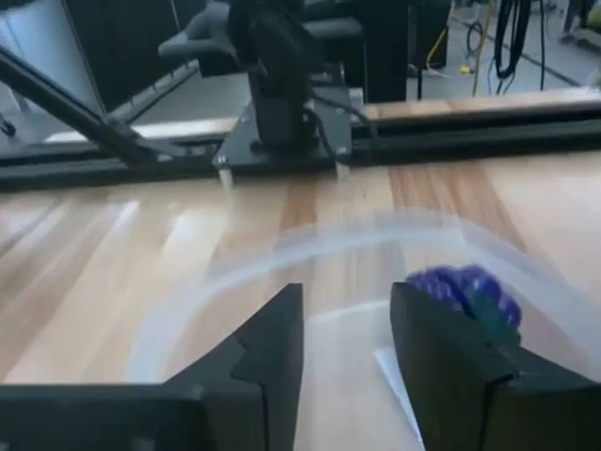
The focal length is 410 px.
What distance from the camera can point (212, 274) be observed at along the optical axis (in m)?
0.27

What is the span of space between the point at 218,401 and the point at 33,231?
380mm

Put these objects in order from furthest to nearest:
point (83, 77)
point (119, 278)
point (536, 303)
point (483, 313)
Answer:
point (83, 77) > point (119, 278) > point (536, 303) > point (483, 313)

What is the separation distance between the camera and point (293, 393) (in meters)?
0.09

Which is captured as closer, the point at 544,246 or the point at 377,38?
the point at 544,246

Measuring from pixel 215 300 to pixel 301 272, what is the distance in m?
0.06

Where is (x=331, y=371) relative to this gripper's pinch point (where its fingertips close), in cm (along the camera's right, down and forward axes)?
(0.1, 5.0, 8.3)

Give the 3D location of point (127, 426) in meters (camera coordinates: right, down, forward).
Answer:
(-0.015, 0.018, 0.036)

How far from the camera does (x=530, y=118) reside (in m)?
0.38

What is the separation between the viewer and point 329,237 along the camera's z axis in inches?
11.34

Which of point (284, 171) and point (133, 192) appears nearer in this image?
point (284, 171)

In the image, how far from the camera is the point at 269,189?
36.1cm

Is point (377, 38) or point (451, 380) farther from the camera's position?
point (377, 38)

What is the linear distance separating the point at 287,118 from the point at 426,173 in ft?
0.43

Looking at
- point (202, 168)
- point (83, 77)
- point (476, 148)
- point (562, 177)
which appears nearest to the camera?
point (562, 177)

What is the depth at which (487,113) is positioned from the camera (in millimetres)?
402

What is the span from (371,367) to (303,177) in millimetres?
214

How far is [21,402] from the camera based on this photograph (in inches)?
1.39

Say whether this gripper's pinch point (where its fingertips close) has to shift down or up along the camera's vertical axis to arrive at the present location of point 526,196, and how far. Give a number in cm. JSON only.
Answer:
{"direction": "up", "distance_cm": 4.1}

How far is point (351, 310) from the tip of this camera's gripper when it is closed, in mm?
117

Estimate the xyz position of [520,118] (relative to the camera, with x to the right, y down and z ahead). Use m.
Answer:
(0.212, -0.103, 0.386)

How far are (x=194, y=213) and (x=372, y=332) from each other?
0.638 feet

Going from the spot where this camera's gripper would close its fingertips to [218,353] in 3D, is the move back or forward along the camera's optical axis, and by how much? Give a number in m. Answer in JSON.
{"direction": "back", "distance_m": 0.041}

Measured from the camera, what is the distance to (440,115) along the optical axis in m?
0.41

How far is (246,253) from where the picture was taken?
28.5 cm

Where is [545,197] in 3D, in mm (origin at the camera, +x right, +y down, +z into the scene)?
(183, -21, 298)

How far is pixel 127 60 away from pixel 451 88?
7.703 ft
